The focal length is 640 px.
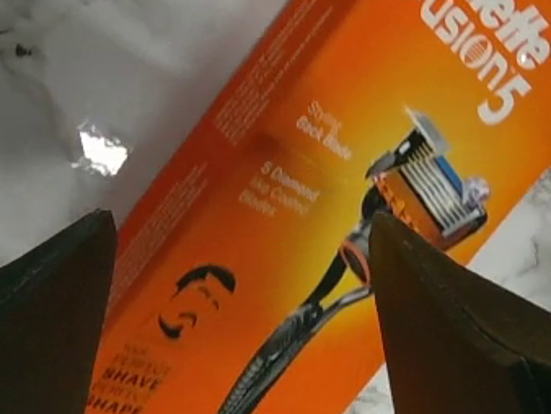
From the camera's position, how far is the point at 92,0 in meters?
0.146

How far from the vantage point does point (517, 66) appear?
0.182 meters

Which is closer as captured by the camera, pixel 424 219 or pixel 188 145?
pixel 188 145

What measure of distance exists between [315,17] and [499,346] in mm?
103

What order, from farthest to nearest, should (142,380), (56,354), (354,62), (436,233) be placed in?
(436,233)
(142,380)
(354,62)
(56,354)

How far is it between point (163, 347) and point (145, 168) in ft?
0.162

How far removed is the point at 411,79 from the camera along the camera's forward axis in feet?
0.550

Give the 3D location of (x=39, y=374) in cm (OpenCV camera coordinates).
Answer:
(-3.8, 2.7, 10.5)

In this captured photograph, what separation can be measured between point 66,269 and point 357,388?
13.7 cm

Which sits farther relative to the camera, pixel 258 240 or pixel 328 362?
pixel 328 362

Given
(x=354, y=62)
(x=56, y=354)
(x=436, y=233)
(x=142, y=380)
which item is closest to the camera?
(x=56, y=354)

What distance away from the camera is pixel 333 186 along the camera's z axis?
0.175 metres

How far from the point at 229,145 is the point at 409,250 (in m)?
0.059

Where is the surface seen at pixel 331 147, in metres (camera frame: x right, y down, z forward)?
(0.015, -0.016, 0.168)

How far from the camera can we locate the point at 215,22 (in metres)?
0.162

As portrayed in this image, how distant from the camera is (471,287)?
101mm

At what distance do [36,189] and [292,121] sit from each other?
0.226 feet

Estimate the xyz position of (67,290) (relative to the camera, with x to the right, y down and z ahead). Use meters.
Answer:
(-0.038, 0.015, 0.117)

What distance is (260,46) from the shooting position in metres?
0.168

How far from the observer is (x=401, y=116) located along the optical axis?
0.173 meters

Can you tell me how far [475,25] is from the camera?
0.550 feet

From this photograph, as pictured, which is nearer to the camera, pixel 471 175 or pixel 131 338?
pixel 131 338

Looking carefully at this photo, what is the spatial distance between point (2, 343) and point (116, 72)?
8.6 centimetres
